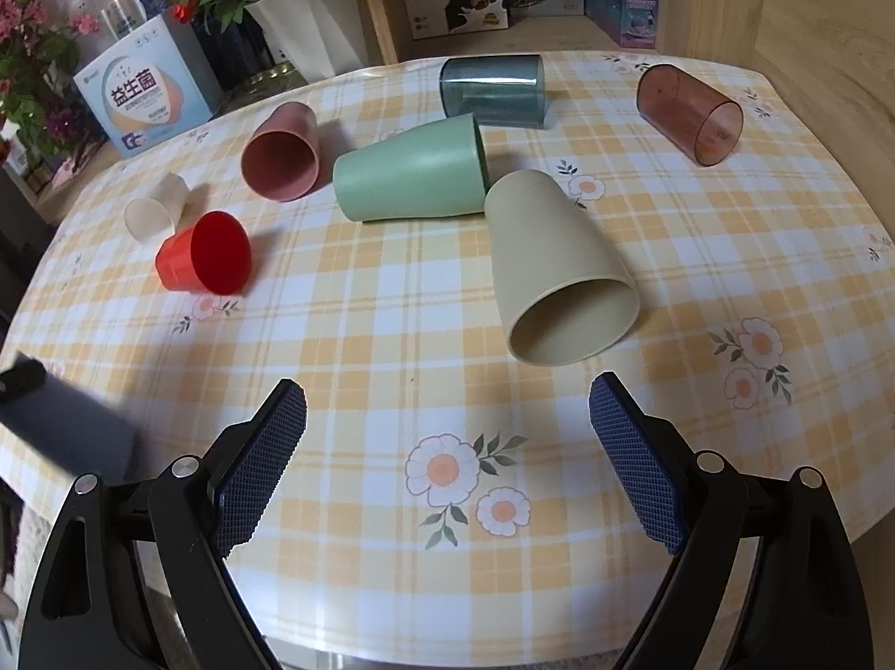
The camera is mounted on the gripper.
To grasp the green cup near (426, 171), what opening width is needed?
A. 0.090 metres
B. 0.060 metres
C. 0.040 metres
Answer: B
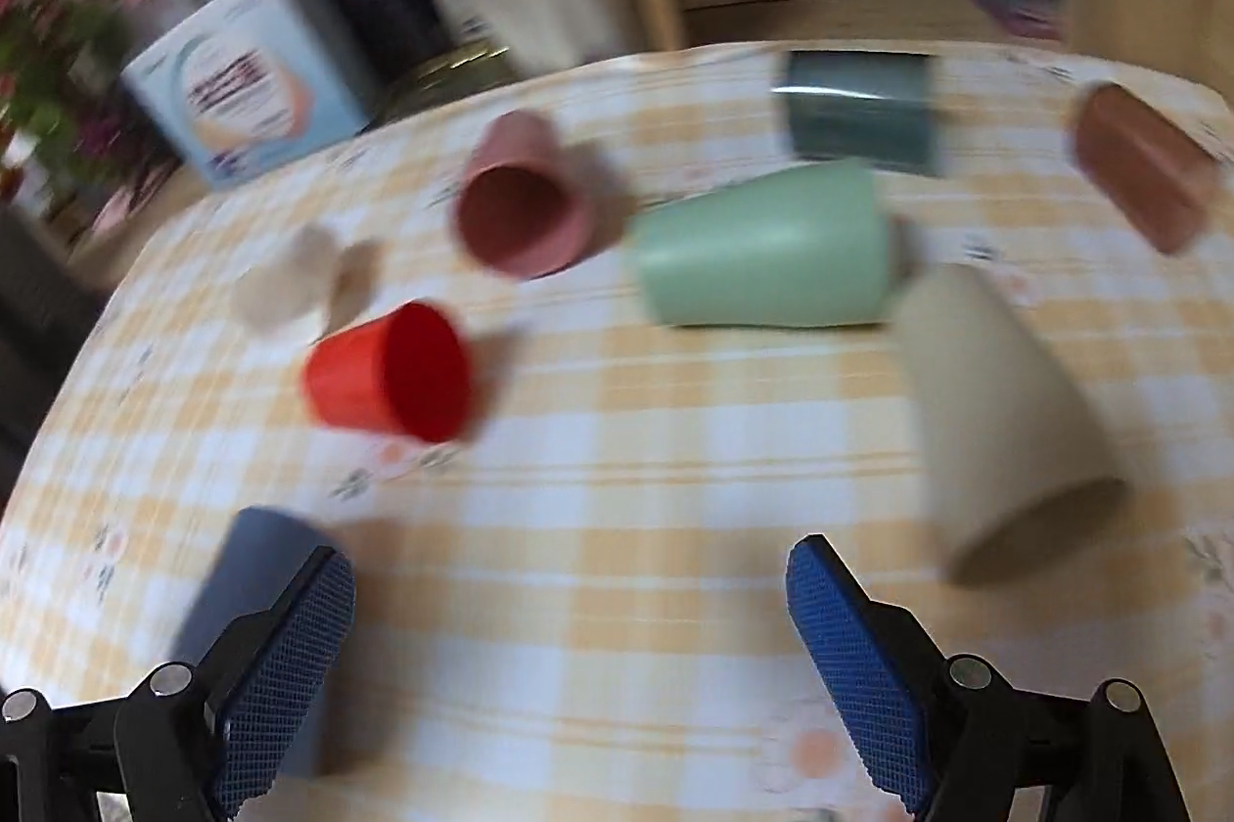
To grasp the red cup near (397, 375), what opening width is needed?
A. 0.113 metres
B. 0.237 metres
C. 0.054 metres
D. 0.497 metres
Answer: C
